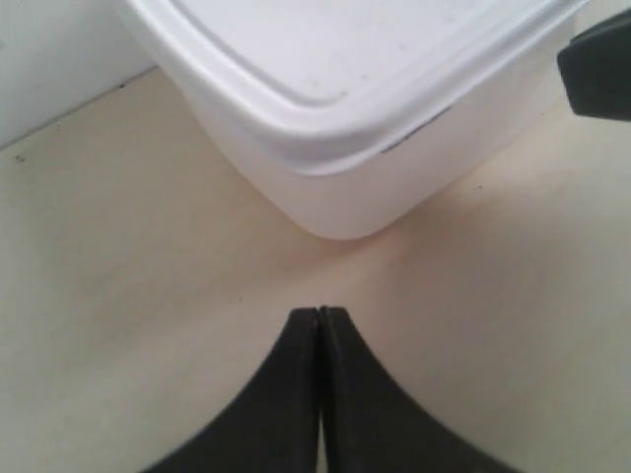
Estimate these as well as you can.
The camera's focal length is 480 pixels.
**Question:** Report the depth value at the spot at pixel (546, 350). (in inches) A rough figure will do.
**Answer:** 6 inches from the camera.

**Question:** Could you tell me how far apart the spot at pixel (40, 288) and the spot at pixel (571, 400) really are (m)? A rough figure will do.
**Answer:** I'd say 0.18 meters.

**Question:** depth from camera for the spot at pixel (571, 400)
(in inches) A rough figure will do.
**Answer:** Maybe 5 inches.

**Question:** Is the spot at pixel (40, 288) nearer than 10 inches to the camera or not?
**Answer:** yep

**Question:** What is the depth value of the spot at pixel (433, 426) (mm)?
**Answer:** The spot at pixel (433, 426) sits about 69 millimeters away.

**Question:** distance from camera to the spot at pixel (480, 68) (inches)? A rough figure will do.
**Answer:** It's roughly 5 inches from the lens.

